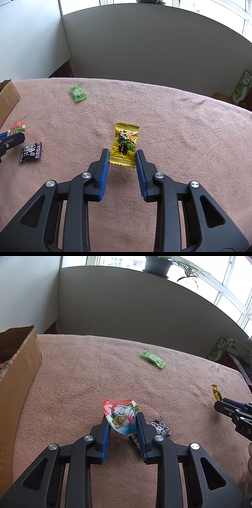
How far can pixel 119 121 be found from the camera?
17.6 cm

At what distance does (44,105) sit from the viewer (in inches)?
8.01

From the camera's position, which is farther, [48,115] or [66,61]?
[66,61]

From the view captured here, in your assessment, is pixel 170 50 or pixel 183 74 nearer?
pixel 170 50

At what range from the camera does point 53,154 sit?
0.483ft

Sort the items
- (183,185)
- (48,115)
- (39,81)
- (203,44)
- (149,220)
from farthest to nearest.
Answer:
(203,44) > (39,81) > (48,115) > (149,220) > (183,185)

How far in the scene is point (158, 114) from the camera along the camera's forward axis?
7.15 inches

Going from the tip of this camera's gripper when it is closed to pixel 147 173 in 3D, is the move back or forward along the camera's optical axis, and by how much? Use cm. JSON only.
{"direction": "back", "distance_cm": 4.7}

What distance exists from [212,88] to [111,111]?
720 millimetres

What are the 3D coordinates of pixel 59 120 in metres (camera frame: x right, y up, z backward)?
(-0.112, 0.010, -0.181)

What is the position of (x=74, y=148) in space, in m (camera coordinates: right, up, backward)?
(-0.071, -0.032, -0.153)

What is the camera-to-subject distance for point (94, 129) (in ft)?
0.558

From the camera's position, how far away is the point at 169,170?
0.133m

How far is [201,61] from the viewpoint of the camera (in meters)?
0.478

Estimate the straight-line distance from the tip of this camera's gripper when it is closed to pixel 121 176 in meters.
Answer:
0.027

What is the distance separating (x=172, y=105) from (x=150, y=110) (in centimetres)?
4.2

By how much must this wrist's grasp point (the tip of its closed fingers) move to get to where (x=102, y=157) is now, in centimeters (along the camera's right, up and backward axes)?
(-1.7, 0.5, 2.8)

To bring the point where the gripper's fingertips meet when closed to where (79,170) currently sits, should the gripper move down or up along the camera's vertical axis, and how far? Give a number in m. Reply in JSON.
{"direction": "down", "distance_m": 0.024}

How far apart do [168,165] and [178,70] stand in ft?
2.005

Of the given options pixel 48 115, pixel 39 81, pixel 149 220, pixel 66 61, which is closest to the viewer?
pixel 149 220

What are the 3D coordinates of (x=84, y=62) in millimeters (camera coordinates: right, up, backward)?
(-268, 419, -671)

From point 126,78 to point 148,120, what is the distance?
610 millimetres

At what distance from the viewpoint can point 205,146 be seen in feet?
0.482

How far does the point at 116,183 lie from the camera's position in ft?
0.416

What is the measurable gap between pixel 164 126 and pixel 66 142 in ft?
0.473

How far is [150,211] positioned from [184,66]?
669 millimetres

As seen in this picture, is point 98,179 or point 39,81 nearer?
point 98,179
